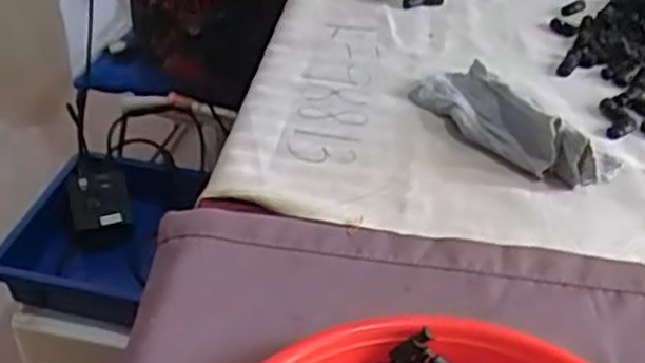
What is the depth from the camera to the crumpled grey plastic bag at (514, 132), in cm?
63.6
